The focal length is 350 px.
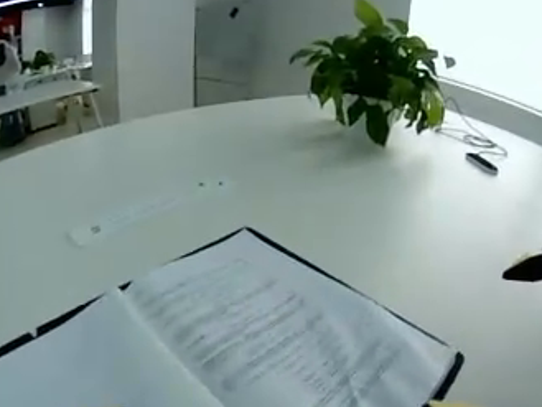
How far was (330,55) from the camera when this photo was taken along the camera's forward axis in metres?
0.852

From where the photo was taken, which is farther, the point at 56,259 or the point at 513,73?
the point at 513,73

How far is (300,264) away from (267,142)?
0.491 m

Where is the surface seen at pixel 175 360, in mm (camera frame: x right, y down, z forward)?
(-82, 130, 263)

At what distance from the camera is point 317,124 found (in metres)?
1.033

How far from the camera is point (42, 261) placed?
1.255 feet

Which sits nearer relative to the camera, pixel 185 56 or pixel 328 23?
pixel 328 23

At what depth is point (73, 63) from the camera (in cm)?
482.6

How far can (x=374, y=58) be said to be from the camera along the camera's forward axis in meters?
0.788

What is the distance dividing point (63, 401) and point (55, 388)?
0.018m

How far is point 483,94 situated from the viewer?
6.202ft

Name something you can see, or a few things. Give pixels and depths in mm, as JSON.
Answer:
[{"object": "folder", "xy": [239, 384], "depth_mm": 245}]

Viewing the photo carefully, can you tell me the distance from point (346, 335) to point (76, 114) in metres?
5.034

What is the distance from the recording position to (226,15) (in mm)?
3085

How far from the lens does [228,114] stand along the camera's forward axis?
1.092 meters

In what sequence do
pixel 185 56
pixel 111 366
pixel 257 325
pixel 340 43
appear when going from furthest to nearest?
pixel 185 56 → pixel 340 43 → pixel 257 325 → pixel 111 366

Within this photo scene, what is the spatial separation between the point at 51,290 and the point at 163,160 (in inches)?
16.19

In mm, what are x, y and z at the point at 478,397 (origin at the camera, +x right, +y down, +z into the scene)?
(190, 169, 236)
